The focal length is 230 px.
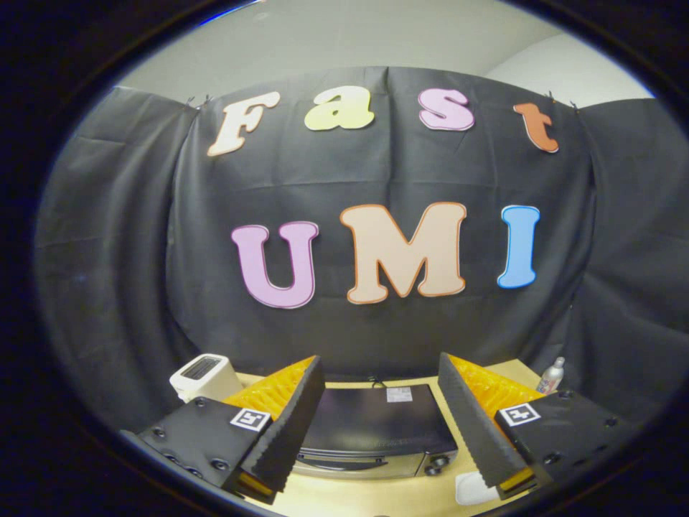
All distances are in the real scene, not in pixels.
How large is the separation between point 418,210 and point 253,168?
0.547 meters

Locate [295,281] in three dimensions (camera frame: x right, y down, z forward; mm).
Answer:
(-149, 76, 696)

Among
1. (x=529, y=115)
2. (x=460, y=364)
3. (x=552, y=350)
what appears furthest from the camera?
(x=552, y=350)

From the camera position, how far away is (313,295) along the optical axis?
27.33 inches

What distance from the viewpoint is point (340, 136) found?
0.637 meters

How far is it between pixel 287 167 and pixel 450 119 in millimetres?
555

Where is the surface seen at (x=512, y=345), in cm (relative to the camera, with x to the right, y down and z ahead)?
(59.2, 36.4, 63.5)

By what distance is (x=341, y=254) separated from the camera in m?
0.668

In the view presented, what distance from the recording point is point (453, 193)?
609mm

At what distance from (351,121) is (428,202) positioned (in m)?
0.391

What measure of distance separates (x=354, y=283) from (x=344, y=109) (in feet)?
2.126

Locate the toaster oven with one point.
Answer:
(371,427)

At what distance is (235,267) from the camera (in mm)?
719

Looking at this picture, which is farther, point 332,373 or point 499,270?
point 332,373

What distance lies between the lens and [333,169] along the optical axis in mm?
649

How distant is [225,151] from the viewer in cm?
69.5

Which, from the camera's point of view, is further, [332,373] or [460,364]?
[332,373]

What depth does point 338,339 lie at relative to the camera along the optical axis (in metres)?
0.701
